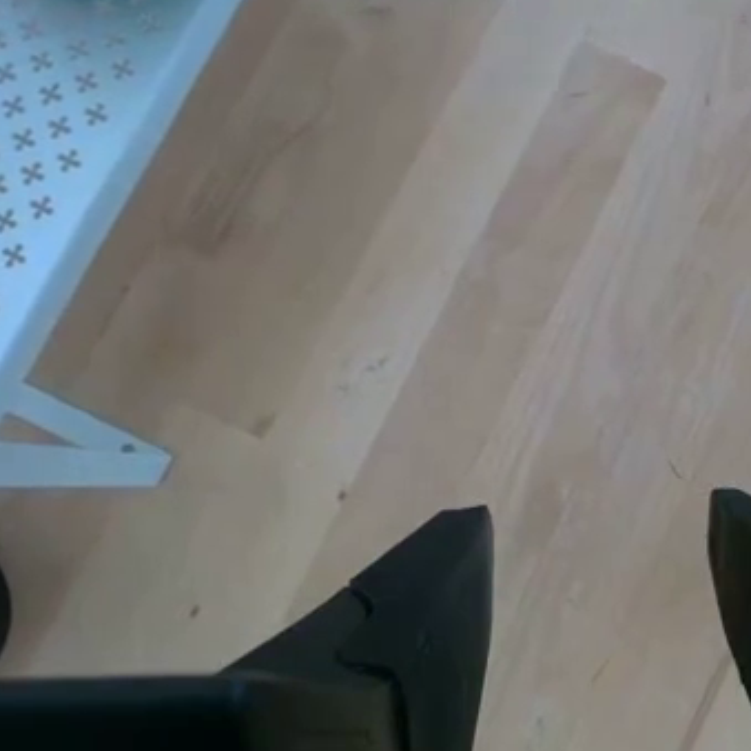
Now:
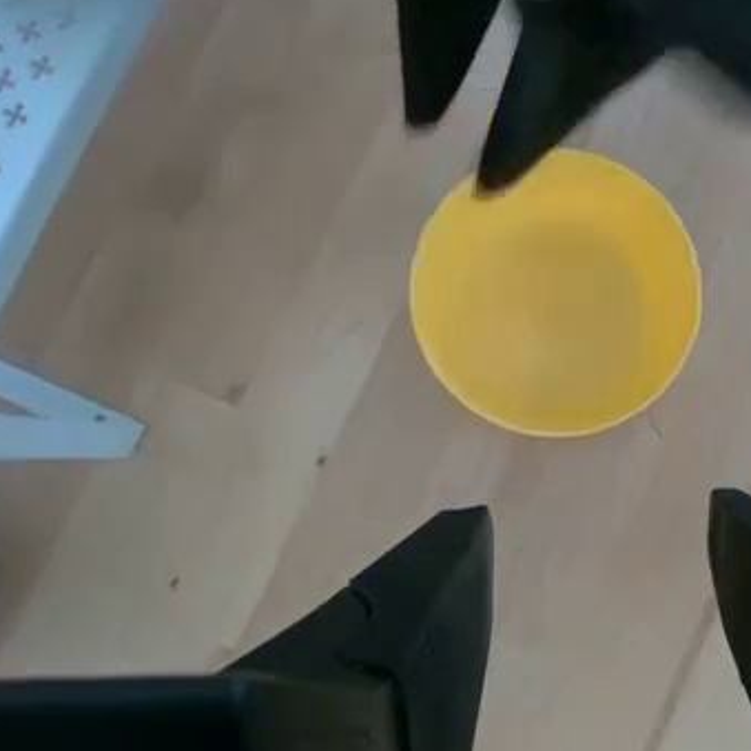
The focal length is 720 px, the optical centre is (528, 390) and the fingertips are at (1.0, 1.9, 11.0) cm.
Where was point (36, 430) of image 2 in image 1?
[69, 460]
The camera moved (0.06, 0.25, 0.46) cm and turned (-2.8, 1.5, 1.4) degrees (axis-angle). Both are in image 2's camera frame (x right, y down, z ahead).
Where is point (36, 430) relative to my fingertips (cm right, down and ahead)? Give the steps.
Same point in image 1: (69, 460)
Lens distortion: small
Without the rotation = (69, 460) rotated by (2.8, -1.5, -1.4) degrees = (45, 437)
Disparity in x = 45 − 36 = 9 px, too small to triangulate
Depth by eye ≈ 24.9 cm
Right of the camera ≈ -17.2 cm
Down from the camera ≈ 1.4 cm
From the fingertips = (right, down, depth) − fingertips = (-17.2, 1.4, 24.9) − (1.0, 1.9, 11.0) = (-18.2, -0.5, 13.9) cm
Would the fingertips close on that exact spot? no
